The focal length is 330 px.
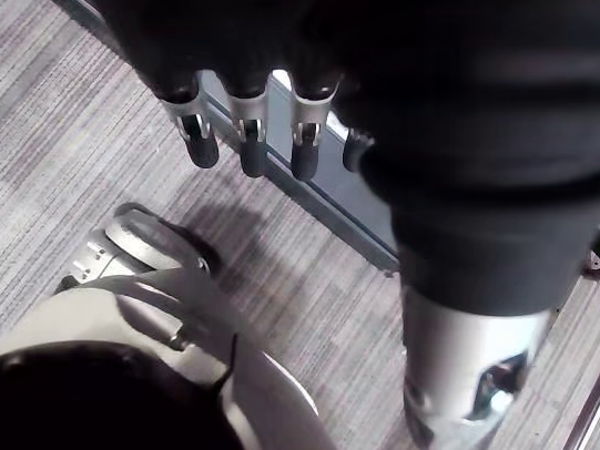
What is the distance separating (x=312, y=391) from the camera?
2.021 feet

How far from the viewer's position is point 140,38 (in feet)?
0.278

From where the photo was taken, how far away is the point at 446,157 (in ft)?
0.203

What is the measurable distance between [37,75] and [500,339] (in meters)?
0.684

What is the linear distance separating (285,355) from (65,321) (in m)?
0.489

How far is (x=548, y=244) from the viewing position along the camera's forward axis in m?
0.065

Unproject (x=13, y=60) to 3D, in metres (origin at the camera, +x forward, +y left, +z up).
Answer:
(0.519, 0.433, 0.248)

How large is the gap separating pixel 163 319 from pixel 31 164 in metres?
0.502

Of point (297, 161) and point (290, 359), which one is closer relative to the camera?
point (297, 161)

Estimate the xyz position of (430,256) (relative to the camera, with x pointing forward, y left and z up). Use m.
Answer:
(0.075, -0.029, -0.007)

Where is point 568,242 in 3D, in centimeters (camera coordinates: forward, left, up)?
(6.6, -5.1, -0.3)

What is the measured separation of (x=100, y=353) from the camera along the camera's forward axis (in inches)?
6.02

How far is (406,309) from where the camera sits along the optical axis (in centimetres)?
9.4

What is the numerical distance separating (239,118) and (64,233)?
51.2 centimetres

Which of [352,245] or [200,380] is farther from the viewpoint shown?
[352,245]

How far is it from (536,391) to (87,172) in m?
1.007

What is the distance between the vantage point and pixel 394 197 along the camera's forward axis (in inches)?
2.89

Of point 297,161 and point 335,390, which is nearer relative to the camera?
point 297,161

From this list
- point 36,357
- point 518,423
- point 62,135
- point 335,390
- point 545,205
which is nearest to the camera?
point 545,205

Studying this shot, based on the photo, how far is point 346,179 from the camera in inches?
20.09

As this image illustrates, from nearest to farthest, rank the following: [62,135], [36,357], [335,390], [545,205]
1. [545,205]
2. [36,357]
3. [62,135]
4. [335,390]

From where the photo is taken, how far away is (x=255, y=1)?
68 millimetres

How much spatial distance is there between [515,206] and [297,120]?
104 millimetres
